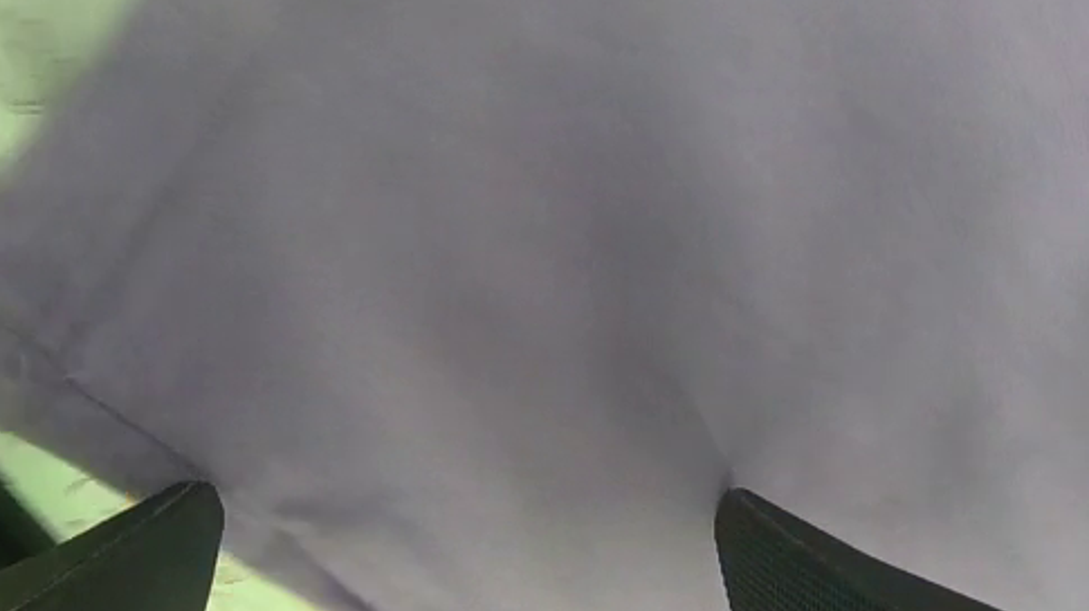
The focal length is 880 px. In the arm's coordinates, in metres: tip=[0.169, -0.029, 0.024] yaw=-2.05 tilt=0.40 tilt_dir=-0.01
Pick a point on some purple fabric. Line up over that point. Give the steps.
Purple fabric: pixel (497, 205)
Going straight down, the gripper lands at: (476, 459)
Offset right in the picture ≈ 0.004 m
Offset up in the picture ≈ 0.049 m
Picture right, in the arm's axes = (cos(yaw), sin(yaw)) = (cos(-2.05), sin(-2.05)) = (-0.461, -0.887)
Picture up, in the arm's axes = (-sin(yaw), cos(yaw)) = (0.887, -0.461)
Move = offset right × picture right + offset up × picture up = 0.004 × (-0.461, -0.887) + 0.049 × (0.887, -0.461) = (0.042, -0.026) m
Target = tip + move = (0.169, -0.029) + (0.042, -0.026) = (0.211, -0.055) m
Length of the move = √(0.042² + (-0.026)²) = 0.049 m
Lined up before moving (within 0.02 m)? 0.049 ≥ 0.02, so no
